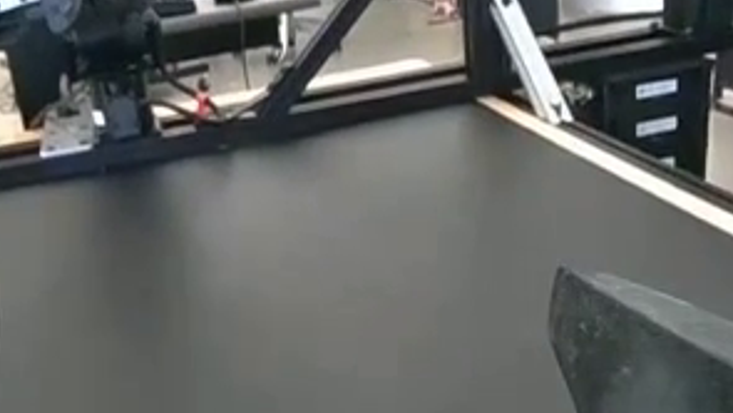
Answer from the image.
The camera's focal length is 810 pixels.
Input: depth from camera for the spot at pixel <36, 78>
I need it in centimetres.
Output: 102.1 cm
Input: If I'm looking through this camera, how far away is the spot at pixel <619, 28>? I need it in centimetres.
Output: 95.2 cm
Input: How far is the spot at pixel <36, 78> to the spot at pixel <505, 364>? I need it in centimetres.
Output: 82.5 cm
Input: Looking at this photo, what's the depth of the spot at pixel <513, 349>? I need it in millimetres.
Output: 432 mm
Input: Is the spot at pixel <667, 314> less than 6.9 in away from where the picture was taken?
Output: yes
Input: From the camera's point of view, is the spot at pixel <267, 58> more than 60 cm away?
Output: yes
